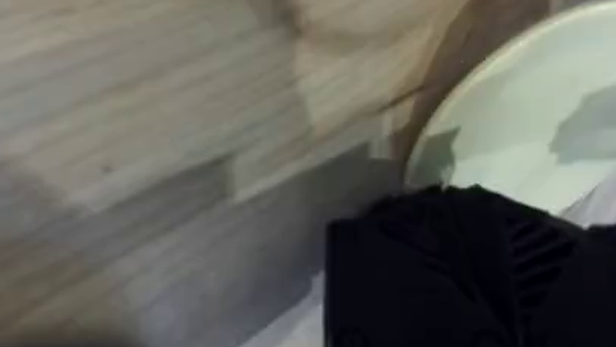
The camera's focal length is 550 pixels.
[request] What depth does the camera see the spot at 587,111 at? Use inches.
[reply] The depth is 7.8 in.
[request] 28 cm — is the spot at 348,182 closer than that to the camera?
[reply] Yes
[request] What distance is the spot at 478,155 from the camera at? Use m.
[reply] Estimated at 0.194 m.
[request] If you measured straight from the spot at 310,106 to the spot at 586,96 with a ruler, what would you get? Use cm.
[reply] Somewhere around 11.2 cm.
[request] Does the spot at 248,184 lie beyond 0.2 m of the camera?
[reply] No
